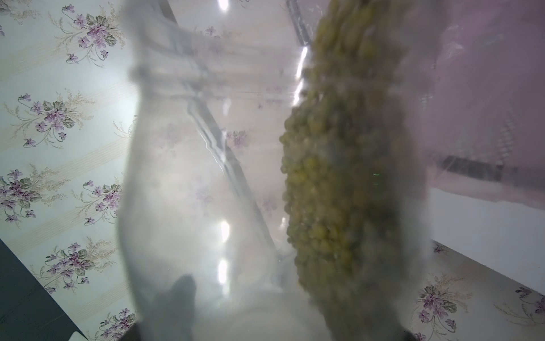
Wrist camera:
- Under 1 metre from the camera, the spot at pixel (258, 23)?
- yes
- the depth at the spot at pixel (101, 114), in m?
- 0.489 metres
